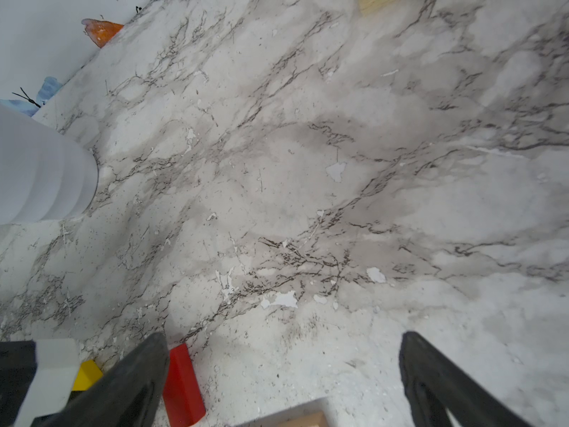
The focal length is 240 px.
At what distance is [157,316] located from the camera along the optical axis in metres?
0.25

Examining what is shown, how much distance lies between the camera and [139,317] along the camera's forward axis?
0.26 m

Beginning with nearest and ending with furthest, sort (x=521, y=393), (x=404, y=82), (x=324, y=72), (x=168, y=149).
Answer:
1. (x=521, y=393)
2. (x=404, y=82)
3. (x=324, y=72)
4. (x=168, y=149)

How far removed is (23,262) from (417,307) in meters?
0.53

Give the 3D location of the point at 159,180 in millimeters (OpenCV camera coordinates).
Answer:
(-144, -35, 270)

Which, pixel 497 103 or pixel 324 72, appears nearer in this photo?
pixel 497 103

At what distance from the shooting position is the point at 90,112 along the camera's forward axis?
336 millimetres

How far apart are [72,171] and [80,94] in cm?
15.5

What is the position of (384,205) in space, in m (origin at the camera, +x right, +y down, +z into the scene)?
(0.075, -0.005, 0.181)

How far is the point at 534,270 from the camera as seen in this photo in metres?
0.15

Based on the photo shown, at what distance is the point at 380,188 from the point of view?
18.3 cm

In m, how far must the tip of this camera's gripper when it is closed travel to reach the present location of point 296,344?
0.11

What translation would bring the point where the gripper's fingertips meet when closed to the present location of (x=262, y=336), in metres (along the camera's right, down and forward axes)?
(-0.017, 0.048, 0.108)

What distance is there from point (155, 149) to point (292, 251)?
0.670ft

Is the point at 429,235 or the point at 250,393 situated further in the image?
the point at 250,393

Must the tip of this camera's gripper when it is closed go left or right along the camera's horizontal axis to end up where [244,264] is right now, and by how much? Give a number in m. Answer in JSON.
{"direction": "left", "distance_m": 0.035}

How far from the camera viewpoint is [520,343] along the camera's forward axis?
0.476ft

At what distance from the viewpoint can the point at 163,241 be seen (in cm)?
25.8

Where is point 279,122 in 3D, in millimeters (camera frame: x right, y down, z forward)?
(-5, -79, 221)

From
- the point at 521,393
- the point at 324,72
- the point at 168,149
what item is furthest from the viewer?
the point at 168,149

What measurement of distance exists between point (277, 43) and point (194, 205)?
17.2 cm

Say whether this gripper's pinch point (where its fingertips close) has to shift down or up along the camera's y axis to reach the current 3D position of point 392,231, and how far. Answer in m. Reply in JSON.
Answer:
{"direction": "up", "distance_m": 0.038}

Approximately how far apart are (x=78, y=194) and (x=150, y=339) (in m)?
0.29

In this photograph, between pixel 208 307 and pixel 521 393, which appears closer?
pixel 521 393

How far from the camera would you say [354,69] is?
201mm

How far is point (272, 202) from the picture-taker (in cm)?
21.5

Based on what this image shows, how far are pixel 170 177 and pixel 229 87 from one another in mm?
113
